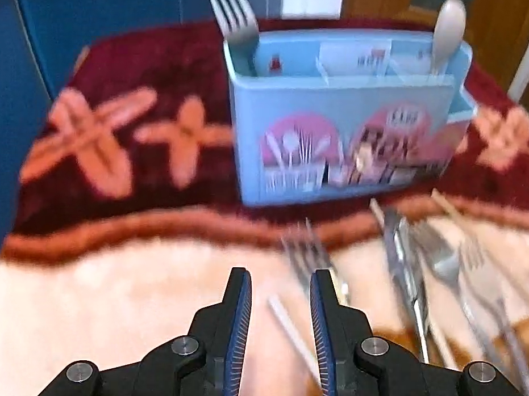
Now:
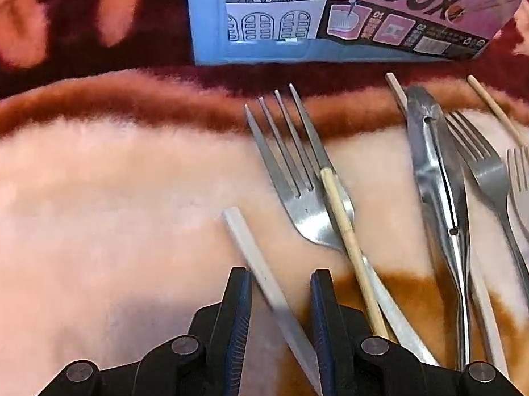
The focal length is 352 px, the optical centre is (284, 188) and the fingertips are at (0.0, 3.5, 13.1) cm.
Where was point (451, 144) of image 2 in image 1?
[414, 244]
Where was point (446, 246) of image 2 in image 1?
[411, 310]
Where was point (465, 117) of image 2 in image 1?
[427, 223]
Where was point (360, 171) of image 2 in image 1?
[352, 268]
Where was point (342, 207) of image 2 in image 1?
[341, 290]
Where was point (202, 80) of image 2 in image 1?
[251, 217]
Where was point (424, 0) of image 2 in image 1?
[389, 150]
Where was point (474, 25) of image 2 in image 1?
[431, 155]
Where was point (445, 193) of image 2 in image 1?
[409, 277]
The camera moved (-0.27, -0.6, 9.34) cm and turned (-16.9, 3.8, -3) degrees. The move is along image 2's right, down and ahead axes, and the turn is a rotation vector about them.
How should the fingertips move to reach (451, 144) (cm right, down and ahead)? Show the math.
In image 1: (414, 244)
Lens distortion: too large to triangulate
Depth: about 15.0 cm
Right of the camera: about 7.8 cm
Down from the camera: about -2.0 cm
From the fingertips = (right, down, depth) - fingertips = (7.8, -2.0, 15.0) - (0.0, 3.5, 13.1) = (7.8, -5.5, 1.9) cm
Between the fingers? no
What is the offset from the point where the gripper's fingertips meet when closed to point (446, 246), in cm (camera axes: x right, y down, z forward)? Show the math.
In image 1: (411, 310)
Lens distortion: large, but it mostly cancels out here
With the camera's turn undone = (411, 310) rotated by (16.9, -3.8, 3) degrees = (375, 206)
Shift in x = 375 - 446 = -71 px
Pixels from centre = 375 - 284 = 91 px
Depth = (focal length * move right - pixels from centre * move ahead) / shift = (352 * (-0.27) - 91 * 9.34) / (-71) = (-95.04 - 849.94) / (-71) = -944.98 / (-71) = 13.3 cm
Right of the camera: about 6.7 cm
Down from the camera: about 2.4 cm
From the fingertips = (right, down, depth) - fingertips = (6.7, 2.4, 13.3) - (0.0, 3.5, 13.1) = (6.7, -1.1, 0.2) cm
Between the fingers? no
